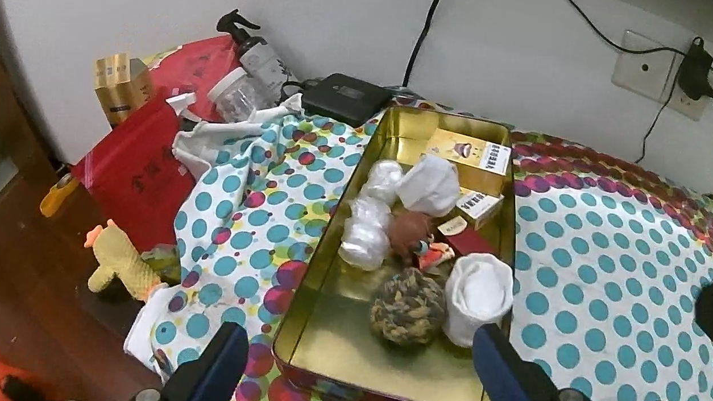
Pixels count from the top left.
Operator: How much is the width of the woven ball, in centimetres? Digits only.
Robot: 5.3
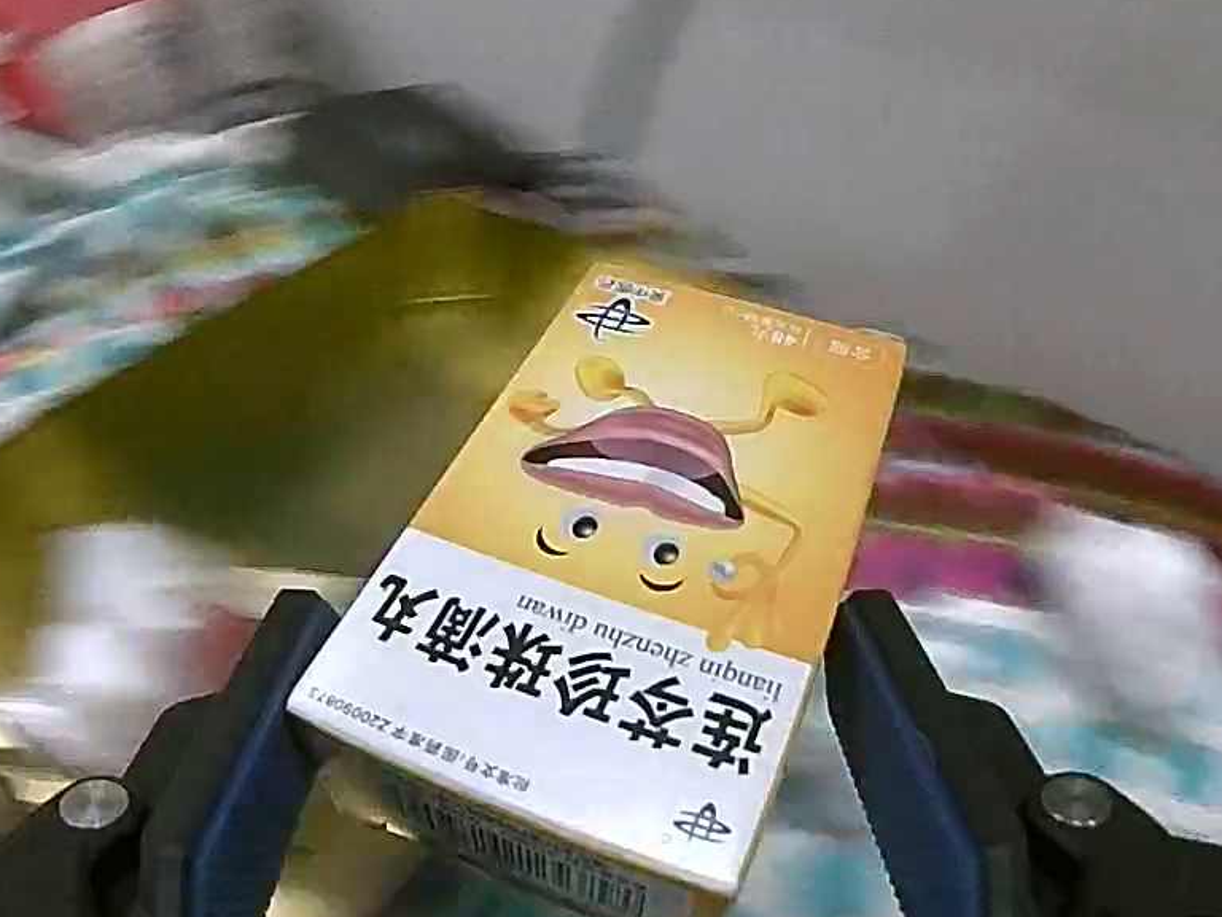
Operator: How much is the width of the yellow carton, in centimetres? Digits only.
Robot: 4.7
